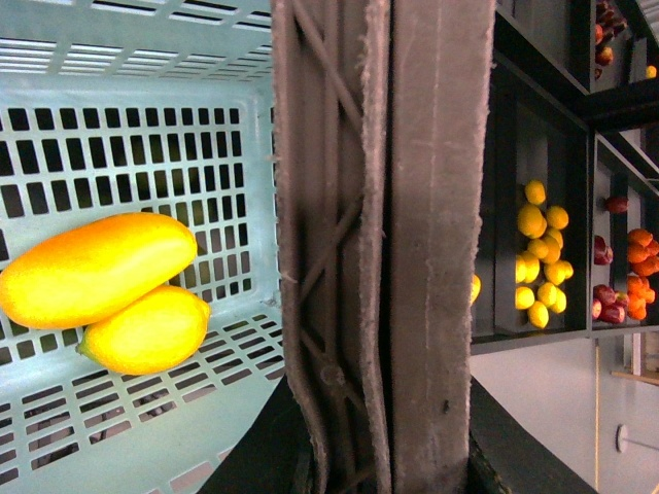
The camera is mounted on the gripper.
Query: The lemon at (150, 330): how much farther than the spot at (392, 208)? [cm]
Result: ~19.9 centimeters
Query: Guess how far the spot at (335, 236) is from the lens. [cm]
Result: ~7.3 centimeters
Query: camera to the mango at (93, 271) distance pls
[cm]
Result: ~24.1 centimeters
